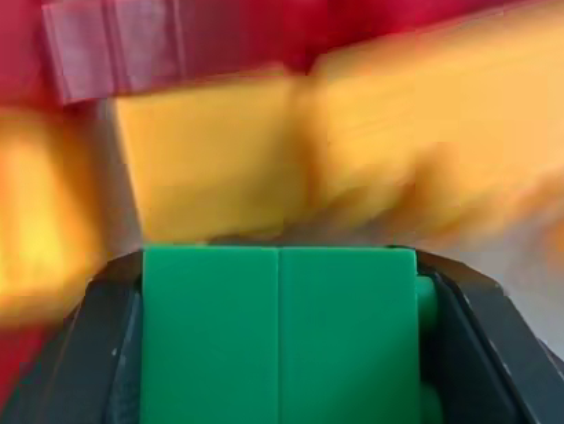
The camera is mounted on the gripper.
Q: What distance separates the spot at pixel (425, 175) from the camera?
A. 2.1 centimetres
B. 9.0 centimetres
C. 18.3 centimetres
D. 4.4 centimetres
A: B
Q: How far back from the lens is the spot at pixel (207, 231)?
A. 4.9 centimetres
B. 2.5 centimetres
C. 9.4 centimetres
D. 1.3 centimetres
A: C
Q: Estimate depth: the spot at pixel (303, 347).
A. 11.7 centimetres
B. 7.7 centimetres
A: B
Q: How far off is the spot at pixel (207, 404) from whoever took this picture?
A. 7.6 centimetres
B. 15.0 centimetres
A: A
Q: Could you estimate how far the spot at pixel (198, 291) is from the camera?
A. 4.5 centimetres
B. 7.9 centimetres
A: B
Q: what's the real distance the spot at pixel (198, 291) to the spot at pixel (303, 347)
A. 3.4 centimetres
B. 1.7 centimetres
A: B
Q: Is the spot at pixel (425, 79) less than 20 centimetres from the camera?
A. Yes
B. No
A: A
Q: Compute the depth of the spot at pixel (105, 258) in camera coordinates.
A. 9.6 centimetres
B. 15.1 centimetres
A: A
